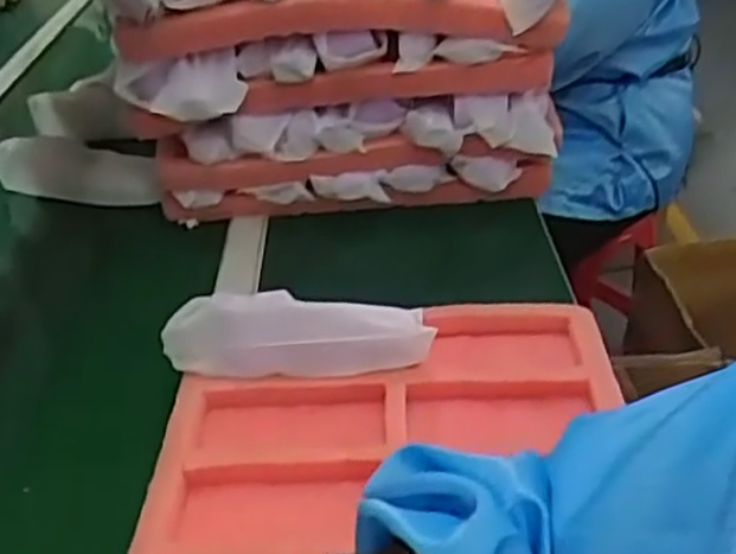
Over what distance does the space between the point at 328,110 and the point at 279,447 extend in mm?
400

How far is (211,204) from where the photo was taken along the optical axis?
92.7 centimetres

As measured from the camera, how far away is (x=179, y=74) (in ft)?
2.75

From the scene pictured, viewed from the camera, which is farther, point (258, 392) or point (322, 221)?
point (322, 221)

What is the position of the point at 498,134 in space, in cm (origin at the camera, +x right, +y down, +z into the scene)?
(13.5, -14.8, 87.8)

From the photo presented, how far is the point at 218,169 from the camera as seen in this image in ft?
2.90

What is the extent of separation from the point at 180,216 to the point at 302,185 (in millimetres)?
147

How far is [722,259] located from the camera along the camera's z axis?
144.7 cm

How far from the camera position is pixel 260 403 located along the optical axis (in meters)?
0.65

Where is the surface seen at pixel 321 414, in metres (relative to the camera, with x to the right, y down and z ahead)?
(-0.035, 0.104, 0.639)

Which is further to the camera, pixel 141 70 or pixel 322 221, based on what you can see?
pixel 322 221

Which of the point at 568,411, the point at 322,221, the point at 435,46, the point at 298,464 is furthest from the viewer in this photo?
the point at 322,221

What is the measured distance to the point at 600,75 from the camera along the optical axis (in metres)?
1.37

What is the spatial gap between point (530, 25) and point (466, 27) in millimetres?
61

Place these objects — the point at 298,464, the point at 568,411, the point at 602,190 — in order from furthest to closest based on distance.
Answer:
the point at 602,190 → the point at 568,411 → the point at 298,464

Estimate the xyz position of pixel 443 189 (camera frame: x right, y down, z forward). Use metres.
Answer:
(0.084, -0.097, 0.936)

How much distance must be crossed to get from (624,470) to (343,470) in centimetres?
26.8

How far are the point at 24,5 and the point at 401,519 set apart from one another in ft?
5.69

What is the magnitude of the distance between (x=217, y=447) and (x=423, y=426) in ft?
0.52

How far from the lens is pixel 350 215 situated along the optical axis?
952 millimetres

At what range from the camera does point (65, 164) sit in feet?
3.21

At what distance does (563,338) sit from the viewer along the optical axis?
27.62 inches

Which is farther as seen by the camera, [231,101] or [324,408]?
[231,101]
